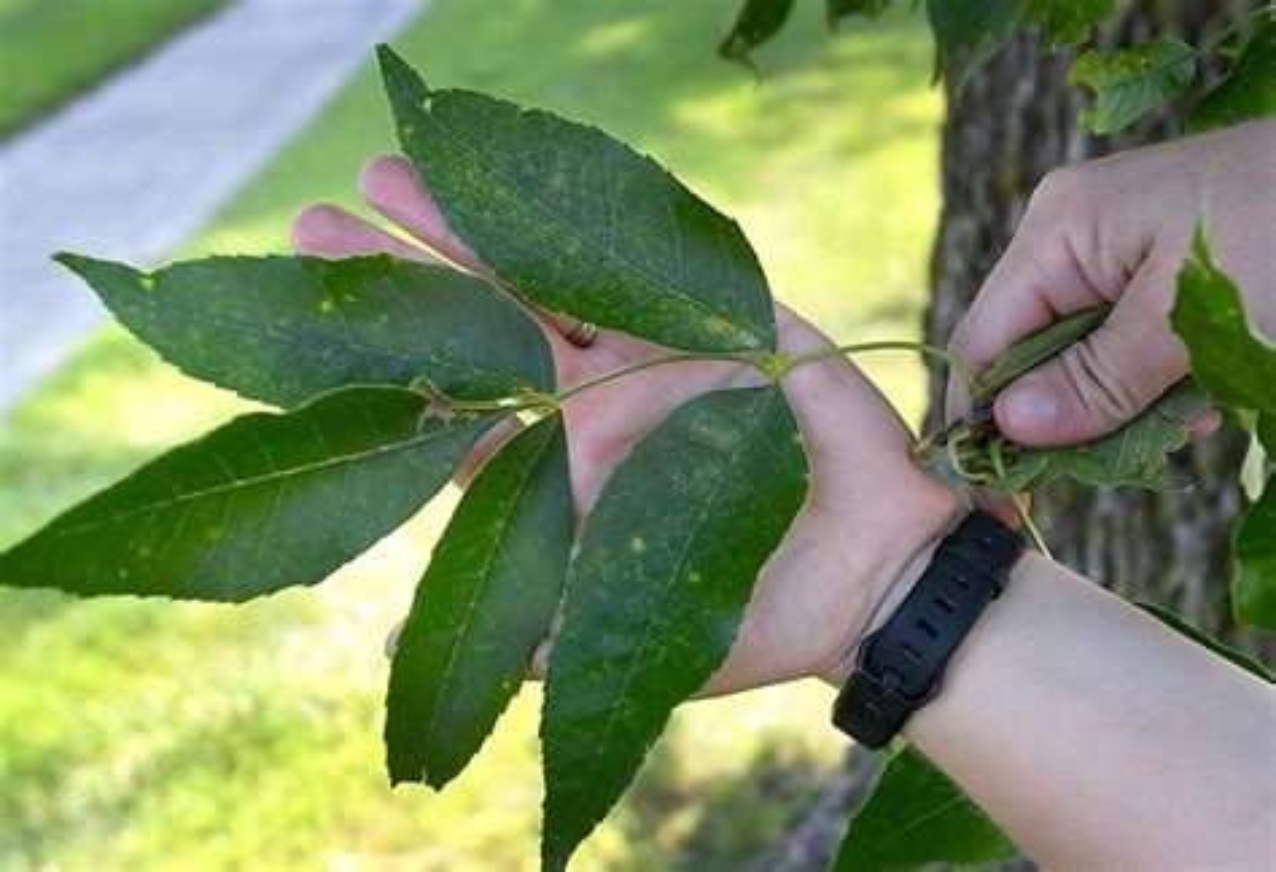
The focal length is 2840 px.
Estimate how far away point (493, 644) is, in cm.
66.7
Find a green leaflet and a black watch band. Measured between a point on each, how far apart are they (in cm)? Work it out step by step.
Green leaflet: pixel (327, 324), depth ~ 66.3 cm
Black watch band: pixel (927, 631), depth ~ 74.5 cm
Offset in the image plane ~ 16.8 cm
Depth offset = 74.5 - 66.3 = 8.2 cm
Straight-line distance = sqrt(offset in the image plane**2 + depth offset**2) = sqrt(16.8**2 + 8.2**2) = 18.7 cm
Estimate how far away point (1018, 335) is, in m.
0.772
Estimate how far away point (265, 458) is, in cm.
64.1
